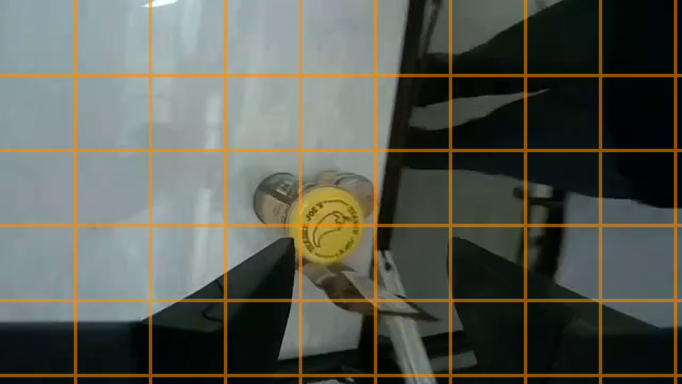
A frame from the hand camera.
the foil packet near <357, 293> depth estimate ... 9.9 inches
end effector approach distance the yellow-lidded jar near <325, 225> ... 4.4 inches
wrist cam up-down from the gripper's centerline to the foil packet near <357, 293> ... down: 3.8 inches
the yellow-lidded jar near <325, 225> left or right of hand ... left
